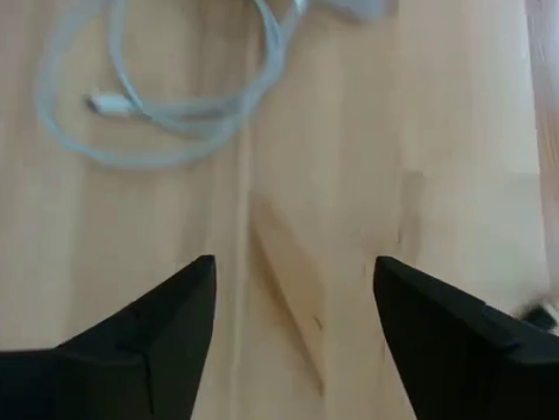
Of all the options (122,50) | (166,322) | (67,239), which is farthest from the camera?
(122,50)

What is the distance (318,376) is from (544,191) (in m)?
0.18

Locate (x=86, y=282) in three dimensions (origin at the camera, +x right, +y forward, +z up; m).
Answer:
(-0.103, 0.203, -0.038)

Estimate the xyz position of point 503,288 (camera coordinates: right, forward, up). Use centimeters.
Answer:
(13.4, 23.4, -4.7)

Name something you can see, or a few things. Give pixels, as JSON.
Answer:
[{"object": "cable", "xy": [187, 111]}]

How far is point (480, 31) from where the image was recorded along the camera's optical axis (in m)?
0.26

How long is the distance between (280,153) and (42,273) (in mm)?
146

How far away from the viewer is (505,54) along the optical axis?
25.9cm

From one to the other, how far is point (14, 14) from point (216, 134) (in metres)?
0.14

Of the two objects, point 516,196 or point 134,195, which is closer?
point 134,195

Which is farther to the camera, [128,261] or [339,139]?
[339,139]

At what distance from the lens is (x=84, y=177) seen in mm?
211

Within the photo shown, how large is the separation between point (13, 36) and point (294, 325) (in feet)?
0.76

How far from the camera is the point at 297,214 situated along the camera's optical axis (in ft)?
0.73

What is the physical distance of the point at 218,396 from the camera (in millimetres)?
203

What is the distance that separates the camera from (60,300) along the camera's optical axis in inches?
7.87

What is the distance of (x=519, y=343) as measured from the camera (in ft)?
0.20

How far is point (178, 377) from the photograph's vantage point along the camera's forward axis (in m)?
0.07
